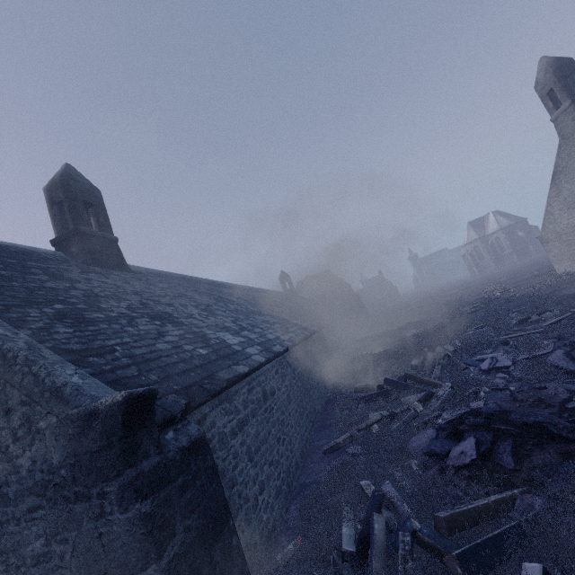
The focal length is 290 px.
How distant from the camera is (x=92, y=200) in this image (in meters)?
12.0

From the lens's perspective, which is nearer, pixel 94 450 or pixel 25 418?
pixel 94 450

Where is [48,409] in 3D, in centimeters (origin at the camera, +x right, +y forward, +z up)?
(-249, 300, -127)

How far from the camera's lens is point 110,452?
275 cm

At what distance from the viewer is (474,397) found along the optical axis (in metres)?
6.98

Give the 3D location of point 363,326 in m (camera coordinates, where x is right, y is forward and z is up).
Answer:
(12.11, 45.84, -6.23)

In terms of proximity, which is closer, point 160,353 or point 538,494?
point 538,494

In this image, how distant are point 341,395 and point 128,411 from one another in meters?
10.3

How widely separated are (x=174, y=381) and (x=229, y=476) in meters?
1.73

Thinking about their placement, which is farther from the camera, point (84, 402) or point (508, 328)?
point (508, 328)

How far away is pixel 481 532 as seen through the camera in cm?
331

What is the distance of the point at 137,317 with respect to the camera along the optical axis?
6773 mm

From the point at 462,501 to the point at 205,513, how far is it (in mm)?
3371

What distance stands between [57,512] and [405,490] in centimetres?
449

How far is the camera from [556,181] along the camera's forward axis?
1933 cm

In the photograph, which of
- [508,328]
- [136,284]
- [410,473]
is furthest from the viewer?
[508,328]

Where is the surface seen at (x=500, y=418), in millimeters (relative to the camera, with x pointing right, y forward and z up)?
(3609, 4863, -2211)

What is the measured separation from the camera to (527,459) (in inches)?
158

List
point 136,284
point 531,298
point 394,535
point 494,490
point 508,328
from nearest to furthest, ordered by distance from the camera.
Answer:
point 394,535
point 494,490
point 136,284
point 508,328
point 531,298

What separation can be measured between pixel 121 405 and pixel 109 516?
1.04 m

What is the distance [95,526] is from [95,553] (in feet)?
0.83

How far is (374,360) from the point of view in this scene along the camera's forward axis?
52.0 ft

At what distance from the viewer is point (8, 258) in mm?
7445
